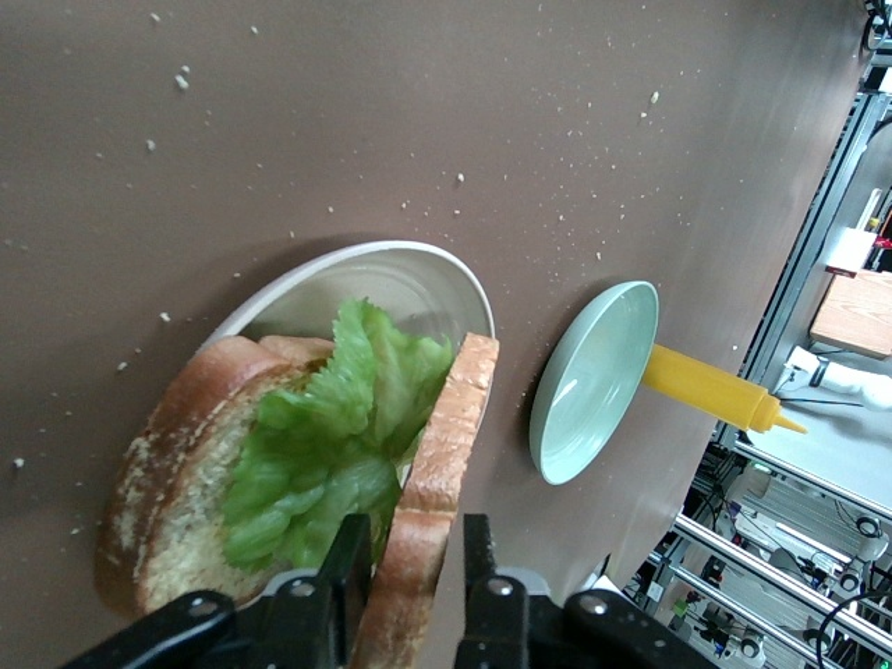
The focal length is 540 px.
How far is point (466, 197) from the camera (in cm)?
28.6
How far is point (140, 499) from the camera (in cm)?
16.0
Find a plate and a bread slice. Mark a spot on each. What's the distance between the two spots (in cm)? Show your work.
Plate: at (595, 365), depth ≈ 52.2 cm
Bread slice: at (404, 586), depth ≈ 13.8 cm
Offset across the image ≈ 15.7 cm
Depth offset = 52.2 - 13.8 = 38.4 cm
Distance = √(offset across the image² + depth offset²) = √(15.7² + 38.4²) = 41.5 cm
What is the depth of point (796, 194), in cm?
104.4
